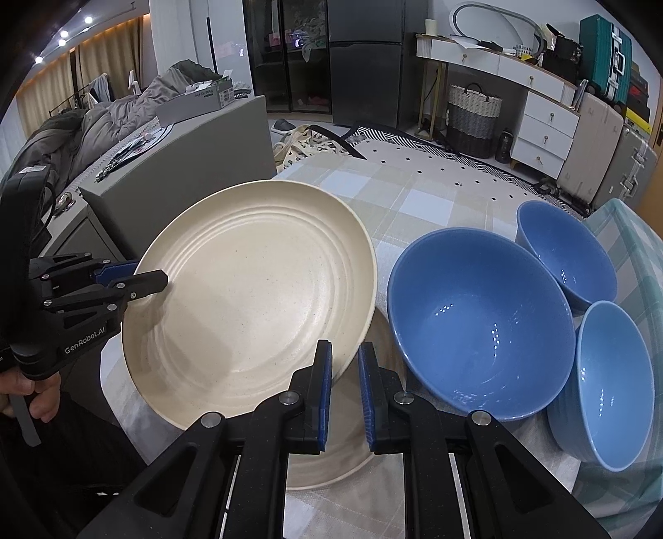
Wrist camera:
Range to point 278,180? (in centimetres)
19.9 centimetres.
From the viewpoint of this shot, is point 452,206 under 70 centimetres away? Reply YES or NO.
YES.
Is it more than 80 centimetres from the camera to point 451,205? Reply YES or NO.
NO.
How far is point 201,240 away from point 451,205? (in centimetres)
36.0 centimetres.
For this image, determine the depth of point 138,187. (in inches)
11.8 inches.
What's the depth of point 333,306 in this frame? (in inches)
6.2 inches.
